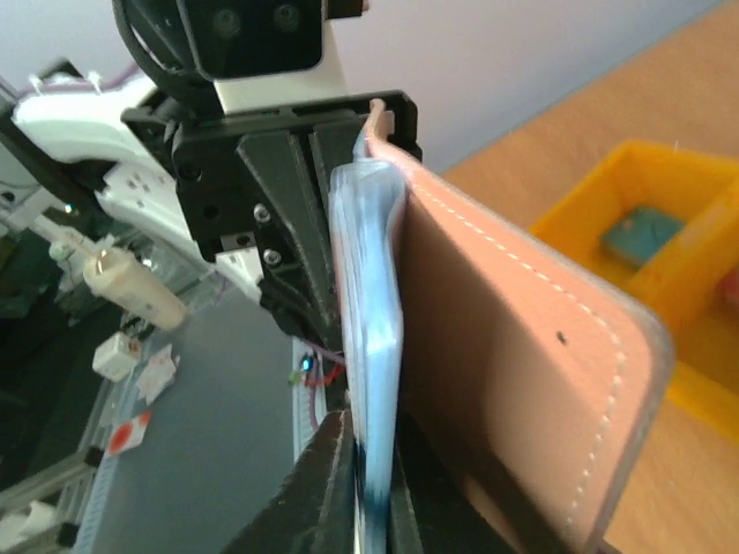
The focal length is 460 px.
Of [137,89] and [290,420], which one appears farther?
[290,420]

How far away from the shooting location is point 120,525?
592mm

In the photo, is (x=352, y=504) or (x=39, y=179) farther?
(x=39, y=179)

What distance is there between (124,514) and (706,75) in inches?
36.49

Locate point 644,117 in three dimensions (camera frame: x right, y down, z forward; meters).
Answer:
(0.341, -0.192, 0.549)

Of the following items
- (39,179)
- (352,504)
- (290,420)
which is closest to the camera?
(352,504)

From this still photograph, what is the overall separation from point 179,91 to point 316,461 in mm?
207

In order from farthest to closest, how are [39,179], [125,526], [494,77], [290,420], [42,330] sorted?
[42,330], [494,77], [125,526], [290,420], [39,179]

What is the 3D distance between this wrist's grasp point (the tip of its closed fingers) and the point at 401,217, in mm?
46

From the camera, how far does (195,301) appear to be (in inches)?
34.43

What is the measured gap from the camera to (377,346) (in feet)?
0.21

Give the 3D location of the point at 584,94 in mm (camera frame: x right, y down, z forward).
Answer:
(311, -256, 641)

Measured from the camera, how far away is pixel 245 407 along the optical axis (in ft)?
1.99

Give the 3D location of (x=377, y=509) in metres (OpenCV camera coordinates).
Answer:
(0.002, 0.038, 0.073)

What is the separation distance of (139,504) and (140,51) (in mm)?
591

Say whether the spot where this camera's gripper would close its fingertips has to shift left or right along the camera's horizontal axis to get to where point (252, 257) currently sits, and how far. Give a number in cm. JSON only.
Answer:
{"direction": "left", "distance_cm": 11.5}

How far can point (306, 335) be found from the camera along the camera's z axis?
1.624ft

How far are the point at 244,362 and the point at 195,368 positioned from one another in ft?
0.38

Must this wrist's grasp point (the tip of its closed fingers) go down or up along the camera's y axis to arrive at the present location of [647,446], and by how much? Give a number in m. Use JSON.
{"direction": "down", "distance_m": 0.096}

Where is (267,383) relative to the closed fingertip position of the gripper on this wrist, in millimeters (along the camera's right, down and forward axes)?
(-135, 115, 519)

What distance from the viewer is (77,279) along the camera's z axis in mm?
1311

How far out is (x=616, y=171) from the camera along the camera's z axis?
430 mm

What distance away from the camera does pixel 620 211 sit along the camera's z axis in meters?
0.45

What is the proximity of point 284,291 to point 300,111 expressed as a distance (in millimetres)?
71

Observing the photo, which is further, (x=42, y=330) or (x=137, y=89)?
(x=42, y=330)

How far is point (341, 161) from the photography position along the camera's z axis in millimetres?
157

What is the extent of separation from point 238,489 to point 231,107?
0.48m
